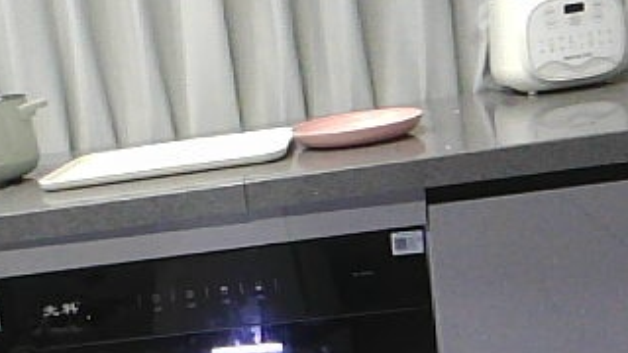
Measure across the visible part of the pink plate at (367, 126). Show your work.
Actual span: about 17.5 cm
Endpoints: (295, 137), (419, 119)
Span in the image = sqrt((419 - 295)^2 + (137 - 119)^2) = 125 px
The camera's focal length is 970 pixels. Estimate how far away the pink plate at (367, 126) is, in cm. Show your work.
Depth = focal length * actual span / span in the image = 970 * 17.5 / 125 = 135.8 cm
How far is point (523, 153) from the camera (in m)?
1.186
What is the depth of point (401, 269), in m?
1.255
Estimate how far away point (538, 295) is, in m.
1.238
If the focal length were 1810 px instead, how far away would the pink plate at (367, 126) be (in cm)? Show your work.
Depth = focal length * actual span / span in the image = 1810 * 17.5 / 125 = 253.4 cm
